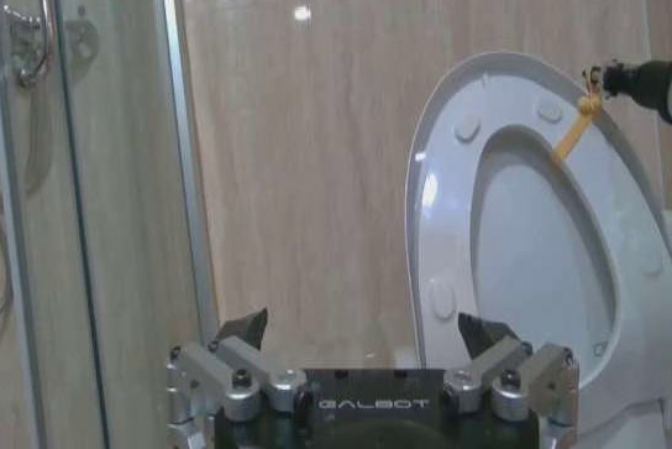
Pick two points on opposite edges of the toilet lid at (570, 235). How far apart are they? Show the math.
Actual span ≈ 37.2 cm
Endpoints: (408, 255), (661, 224)
Span in pixels = √((661 - 408)² + (255 - 224)²) = 255 px
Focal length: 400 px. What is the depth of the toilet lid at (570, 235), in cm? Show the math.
Depth = focal length × actual span / span in pixels = 400 × 37.2 / 255 = 58.4 cm
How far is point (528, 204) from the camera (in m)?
0.654
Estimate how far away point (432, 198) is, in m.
0.625
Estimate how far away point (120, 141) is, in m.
0.633
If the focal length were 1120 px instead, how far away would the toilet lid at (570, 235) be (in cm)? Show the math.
Depth = focal length × actual span / span in pixels = 1120 × 37.2 / 255 = 163.4 cm
